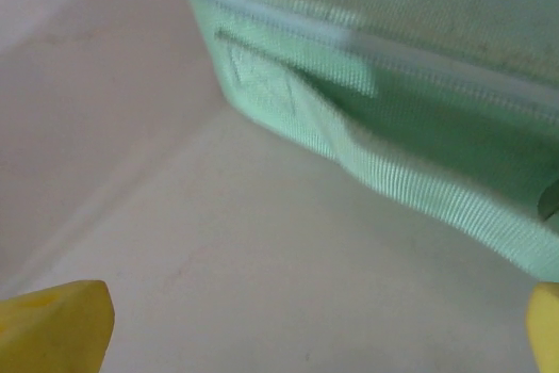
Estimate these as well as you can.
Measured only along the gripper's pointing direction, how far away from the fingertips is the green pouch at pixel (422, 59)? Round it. About 4 centimeters.
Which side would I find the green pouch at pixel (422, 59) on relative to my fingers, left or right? Right.
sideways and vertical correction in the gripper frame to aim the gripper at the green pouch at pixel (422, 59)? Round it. Right: 3 centimeters, up: 5 centimeters.
